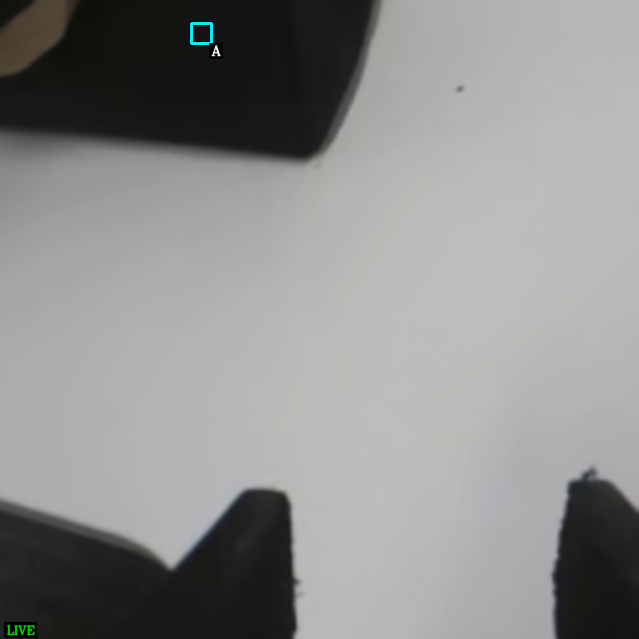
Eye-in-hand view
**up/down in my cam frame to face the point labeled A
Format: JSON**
{"value": "up"}

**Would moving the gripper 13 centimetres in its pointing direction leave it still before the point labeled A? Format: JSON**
{"value": true}

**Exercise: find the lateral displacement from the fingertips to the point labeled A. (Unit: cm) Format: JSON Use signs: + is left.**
{"left_cm": 8.3}

